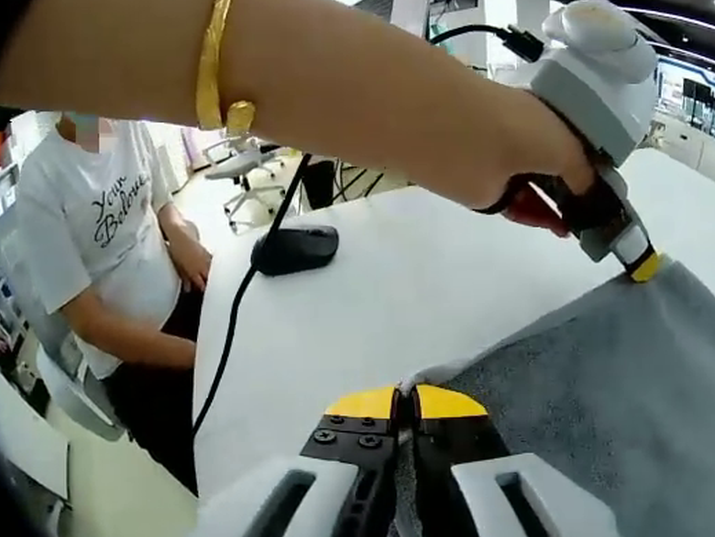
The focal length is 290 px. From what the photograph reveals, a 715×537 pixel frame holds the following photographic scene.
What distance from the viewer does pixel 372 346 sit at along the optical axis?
21.2cm

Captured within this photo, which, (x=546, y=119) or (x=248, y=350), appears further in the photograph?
(x=248, y=350)

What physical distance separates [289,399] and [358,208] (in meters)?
0.267

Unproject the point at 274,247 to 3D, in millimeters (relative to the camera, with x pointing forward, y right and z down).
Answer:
(295, -87, -22)

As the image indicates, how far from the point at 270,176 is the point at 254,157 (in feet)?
1.956

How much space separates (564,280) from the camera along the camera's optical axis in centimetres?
21.8

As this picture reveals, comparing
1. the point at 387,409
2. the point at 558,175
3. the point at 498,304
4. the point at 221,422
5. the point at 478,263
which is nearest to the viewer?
the point at 387,409

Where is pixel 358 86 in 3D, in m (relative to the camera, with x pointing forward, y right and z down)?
(0.079, -0.001, -0.058)

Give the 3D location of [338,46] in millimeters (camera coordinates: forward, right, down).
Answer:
(71, -9, -69)

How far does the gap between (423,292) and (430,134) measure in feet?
0.558

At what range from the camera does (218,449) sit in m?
0.159

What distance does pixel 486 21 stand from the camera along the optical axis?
283.6 cm

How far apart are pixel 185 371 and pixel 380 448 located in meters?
0.547

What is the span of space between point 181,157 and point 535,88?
4.598 meters

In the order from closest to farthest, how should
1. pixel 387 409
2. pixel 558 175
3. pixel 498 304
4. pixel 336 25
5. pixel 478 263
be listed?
pixel 336 25 < pixel 387 409 < pixel 558 175 < pixel 498 304 < pixel 478 263

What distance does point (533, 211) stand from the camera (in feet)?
0.527

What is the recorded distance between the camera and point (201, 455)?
0.511ft

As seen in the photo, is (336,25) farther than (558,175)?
No

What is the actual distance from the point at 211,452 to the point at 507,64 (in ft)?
11.958

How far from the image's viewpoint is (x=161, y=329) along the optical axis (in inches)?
18.81

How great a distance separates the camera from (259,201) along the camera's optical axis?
2308 millimetres

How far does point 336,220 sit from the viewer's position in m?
0.367
